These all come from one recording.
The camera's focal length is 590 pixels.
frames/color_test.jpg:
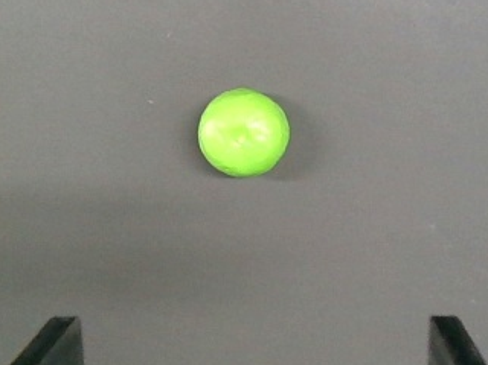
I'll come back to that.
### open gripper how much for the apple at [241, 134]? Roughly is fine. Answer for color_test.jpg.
78 millimetres

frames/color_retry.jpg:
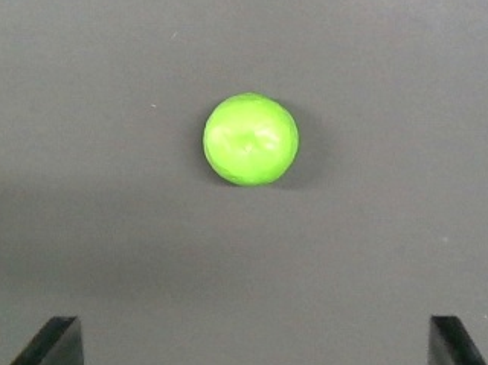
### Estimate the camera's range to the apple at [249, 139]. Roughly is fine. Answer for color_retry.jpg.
460 millimetres

